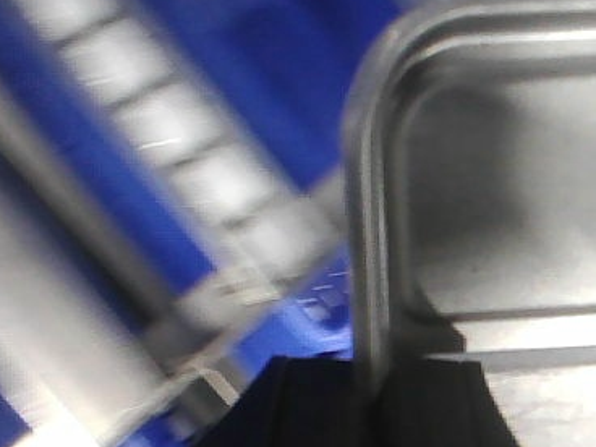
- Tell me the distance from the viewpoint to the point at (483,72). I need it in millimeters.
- 121 millimeters
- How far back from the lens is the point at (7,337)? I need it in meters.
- 0.321 meters
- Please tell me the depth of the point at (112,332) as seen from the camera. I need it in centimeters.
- 32.2 centimeters
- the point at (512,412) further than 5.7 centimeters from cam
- yes
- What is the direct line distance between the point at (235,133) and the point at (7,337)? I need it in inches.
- 4.8 inches
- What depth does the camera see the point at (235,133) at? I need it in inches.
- 13.5 inches
